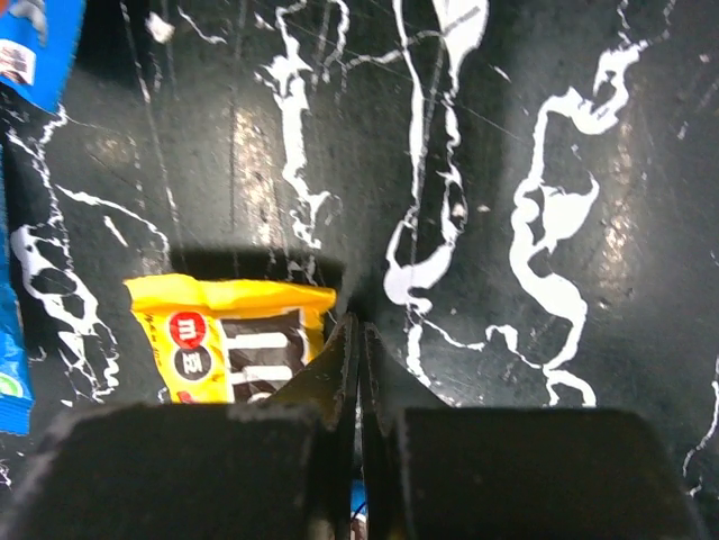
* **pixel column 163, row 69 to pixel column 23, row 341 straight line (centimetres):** 10.9
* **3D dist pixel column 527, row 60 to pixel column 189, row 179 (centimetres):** 10.2
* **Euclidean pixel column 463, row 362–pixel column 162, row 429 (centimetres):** 13.2
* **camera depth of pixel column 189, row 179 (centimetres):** 13.5
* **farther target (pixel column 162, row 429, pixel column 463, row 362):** pixel column 463, row 362
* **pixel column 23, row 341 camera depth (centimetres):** 15.5
